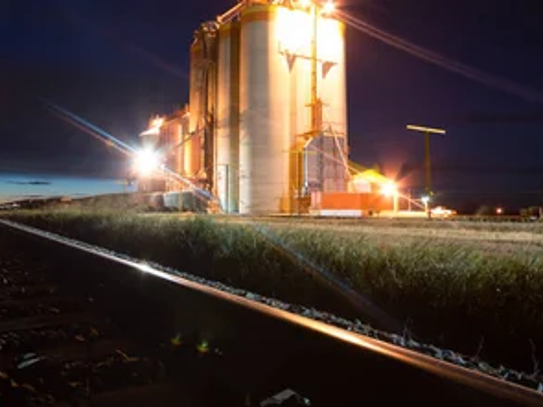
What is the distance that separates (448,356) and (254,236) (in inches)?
185

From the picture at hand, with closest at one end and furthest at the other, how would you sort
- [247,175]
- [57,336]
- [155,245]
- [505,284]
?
[57,336], [505,284], [155,245], [247,175]

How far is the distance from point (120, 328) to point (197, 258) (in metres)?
4.13

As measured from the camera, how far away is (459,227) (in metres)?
15.8

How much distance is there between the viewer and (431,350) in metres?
2.82

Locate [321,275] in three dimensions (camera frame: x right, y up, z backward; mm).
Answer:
(471, -686, -4959)

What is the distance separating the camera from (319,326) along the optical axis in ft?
6.79

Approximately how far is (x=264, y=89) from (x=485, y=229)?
25.9 metres

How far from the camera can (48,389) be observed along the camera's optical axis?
2.23 metres

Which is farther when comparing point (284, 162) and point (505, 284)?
point (284, 162)

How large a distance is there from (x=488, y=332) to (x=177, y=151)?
5009 centimetres

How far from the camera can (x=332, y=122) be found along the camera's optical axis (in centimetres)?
3974

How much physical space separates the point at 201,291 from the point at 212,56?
4338 centimetres

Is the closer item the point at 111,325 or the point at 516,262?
the point at 111,325

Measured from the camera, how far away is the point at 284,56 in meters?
38.4

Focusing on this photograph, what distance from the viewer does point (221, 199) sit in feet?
130

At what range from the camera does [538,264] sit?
13.6ft

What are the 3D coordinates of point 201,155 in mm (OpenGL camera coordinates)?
(-6218, 4240, -45325)

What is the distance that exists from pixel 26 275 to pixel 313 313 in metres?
4.10

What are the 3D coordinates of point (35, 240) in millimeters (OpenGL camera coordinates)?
(-4638, -721, -9962)

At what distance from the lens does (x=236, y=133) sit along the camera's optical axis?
128ft

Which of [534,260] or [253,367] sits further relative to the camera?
[534,260]

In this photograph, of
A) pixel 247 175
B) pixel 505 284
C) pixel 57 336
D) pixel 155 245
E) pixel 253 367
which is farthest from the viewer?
pixel 247 175
